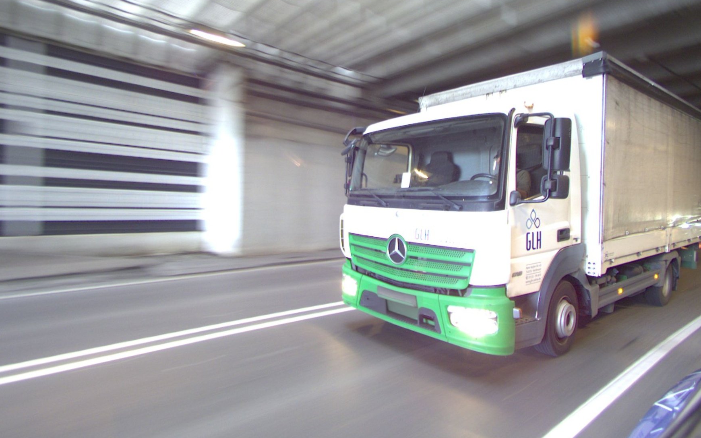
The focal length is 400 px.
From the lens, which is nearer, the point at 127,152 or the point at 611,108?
the point at 611,108

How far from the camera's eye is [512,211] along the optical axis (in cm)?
350

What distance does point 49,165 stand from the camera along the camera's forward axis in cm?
855

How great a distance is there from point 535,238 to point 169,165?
9251 millimetres

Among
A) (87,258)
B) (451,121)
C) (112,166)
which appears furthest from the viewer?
(112,166)

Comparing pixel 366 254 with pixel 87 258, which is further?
pixel 87 258

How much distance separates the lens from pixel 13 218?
26.9 ft

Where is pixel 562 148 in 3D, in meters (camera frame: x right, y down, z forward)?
(2.14, -0.69, 4.04)

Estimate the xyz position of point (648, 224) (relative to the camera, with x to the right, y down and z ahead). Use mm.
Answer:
(3789, 63, 5135)

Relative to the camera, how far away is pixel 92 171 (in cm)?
911

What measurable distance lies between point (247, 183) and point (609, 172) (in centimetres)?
788

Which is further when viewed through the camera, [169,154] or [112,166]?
[169,154]

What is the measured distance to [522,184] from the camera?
13.7ft

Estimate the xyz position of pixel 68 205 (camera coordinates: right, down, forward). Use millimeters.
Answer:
(-6275, -288, 8809)

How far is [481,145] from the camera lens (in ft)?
17.2

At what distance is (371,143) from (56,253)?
771cm

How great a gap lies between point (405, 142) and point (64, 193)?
7.81m

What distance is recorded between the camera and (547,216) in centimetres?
380

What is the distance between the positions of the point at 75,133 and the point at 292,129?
500 cm

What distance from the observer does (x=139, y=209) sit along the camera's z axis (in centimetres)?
982

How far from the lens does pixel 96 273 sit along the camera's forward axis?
7776 millimetres

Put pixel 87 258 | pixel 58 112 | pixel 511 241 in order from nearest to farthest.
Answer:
pixel 511 241 → pixel 87 258 → pixel 58 112

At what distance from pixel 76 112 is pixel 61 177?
1.43 meters
